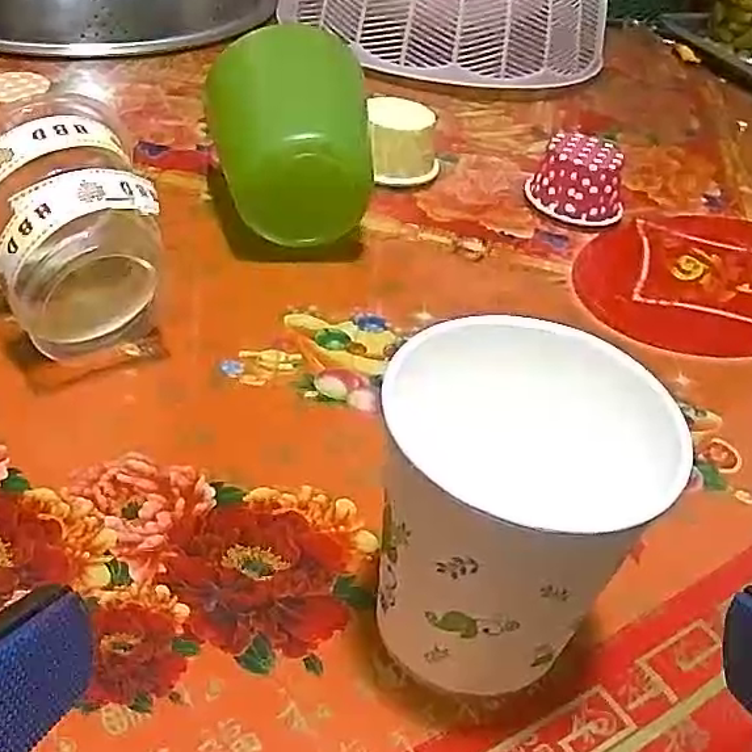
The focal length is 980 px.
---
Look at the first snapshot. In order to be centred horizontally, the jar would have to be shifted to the right.
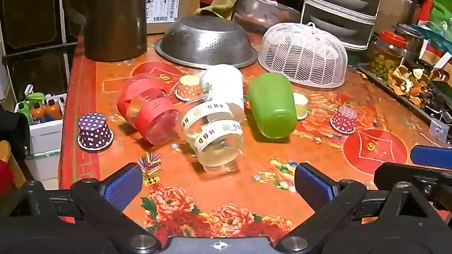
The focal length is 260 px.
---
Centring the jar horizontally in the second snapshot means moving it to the left.
